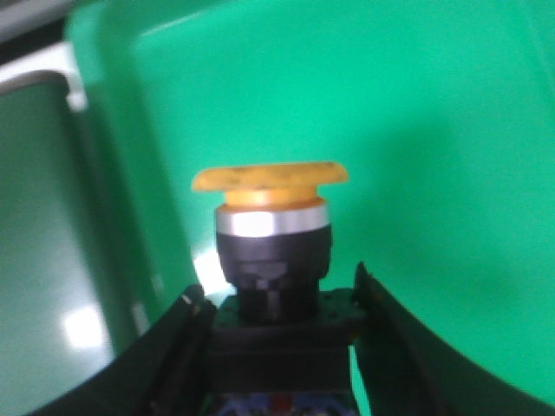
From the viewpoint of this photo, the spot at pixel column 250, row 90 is 24.6 centimeters away.
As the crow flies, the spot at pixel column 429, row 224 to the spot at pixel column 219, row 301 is 12.2 centimeters.
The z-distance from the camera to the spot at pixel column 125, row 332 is 17.8 centimeters.
